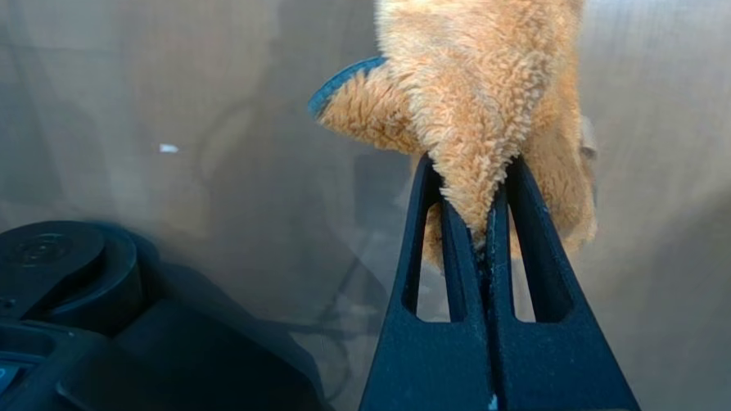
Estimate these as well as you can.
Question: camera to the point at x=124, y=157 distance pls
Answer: The camera is 487 millimetres from the point at x=124, y=157.

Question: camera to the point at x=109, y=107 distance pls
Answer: The camera is 466 millimetres from the point at x=109, y=107.

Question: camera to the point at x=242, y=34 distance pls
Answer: The camera is 413 millimetres from the point at x=242, y=34.

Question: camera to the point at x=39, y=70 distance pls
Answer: The camera is 460 millimetres from the point at x=39, y=70.

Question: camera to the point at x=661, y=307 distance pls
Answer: The camera is 472 millimetres from the point at x=661, y=307.

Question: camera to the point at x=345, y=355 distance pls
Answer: The camera is 555 millimetres from the point at x=345, y=355.

